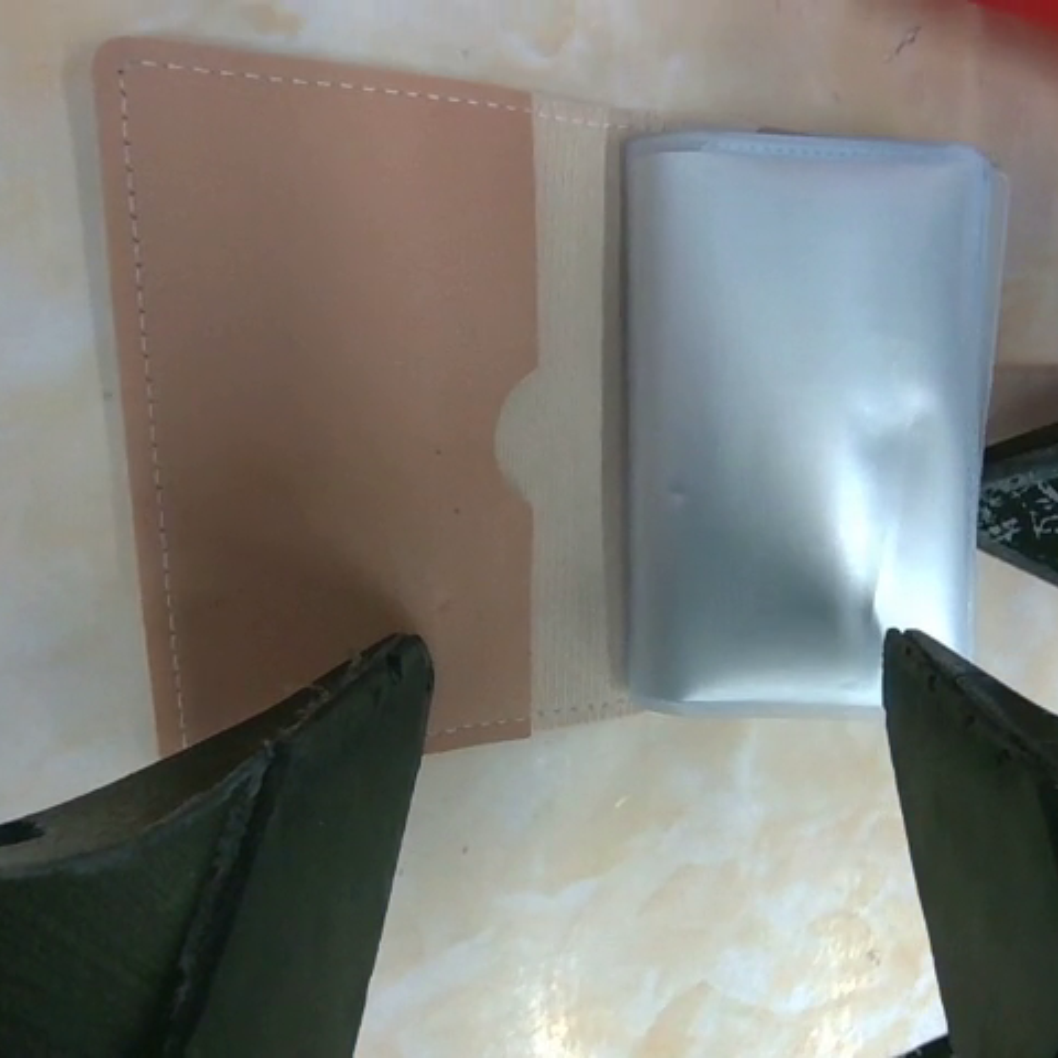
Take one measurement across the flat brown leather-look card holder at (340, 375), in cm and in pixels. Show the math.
Physical size ≈ 7.5 cm
Opposite edges: (120, 394), (616, 394)
Apparent size = 616 - 120 = 496 px
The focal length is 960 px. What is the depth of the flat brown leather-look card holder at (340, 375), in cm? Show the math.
Distance from the camera = focal length * physical size / apparent size = 960 * 7.5 / 496 = 14.5 cm
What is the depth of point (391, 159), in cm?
14.0
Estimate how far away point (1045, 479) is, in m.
0.17
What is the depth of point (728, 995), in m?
0.20
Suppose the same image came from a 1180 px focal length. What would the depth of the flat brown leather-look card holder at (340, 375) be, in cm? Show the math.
Distance from the camera = focal length * physical size / apparent size = 1180 * 7.5 / 496 = 17.8 cm
